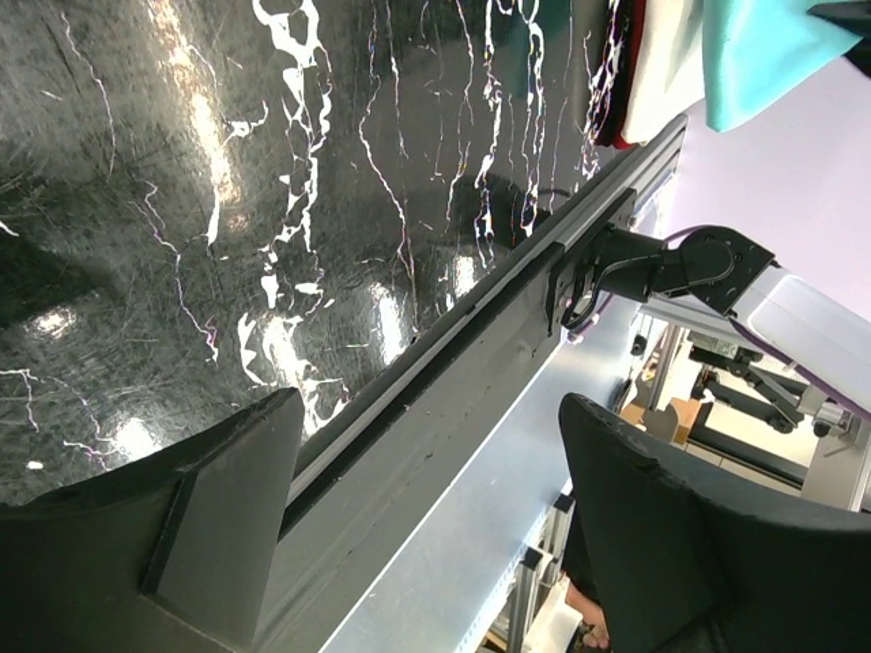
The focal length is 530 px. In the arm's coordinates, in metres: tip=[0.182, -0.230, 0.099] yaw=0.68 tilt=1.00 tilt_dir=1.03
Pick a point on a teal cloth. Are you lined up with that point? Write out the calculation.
Teal cloth: pixel (764, 46)
Where the gripper would land if lowered vertically: (224, 305)
Offset right in the image ≈ 0.417 m
Offset up in the image ≈ 0.065 m
Image right, in the arm's axes = (cos(yaw), sin(yaw)) = (cos(0.68), sin(0.68)) = (0.778, 0.629)
Image up, in the arm's axes = (-sin(yaw), cos(yaw)) = (-0.629, 0.778)
Move = offset right · image right + offset up · image up = 0.417 · (0.778, 0.629) + 0.065 · (-0.629, 0.778) = (0.284, 0.313) m
New position = tip + move = (0.182, -0.230) + (0.284, 0.313) = (0.466, 0.083) m
Length of the move = √(0.284² + 0.313²) = 0.423 m
Lined up (within 0.02 m)? 0.423 ≥ 0.02, so no
